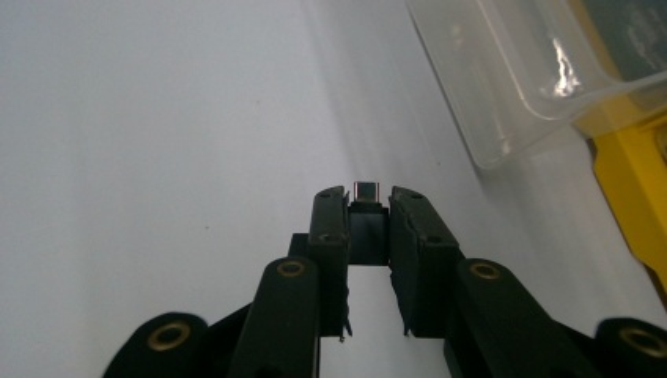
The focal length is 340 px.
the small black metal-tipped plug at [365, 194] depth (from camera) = 0.09 m
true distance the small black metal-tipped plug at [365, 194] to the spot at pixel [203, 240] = 0.11 m
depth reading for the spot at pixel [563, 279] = 0.17 m
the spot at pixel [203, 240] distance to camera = 0.17 m
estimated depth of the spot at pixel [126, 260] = 0.17 m
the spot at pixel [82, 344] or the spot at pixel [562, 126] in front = the spot at pixel [82, 344]
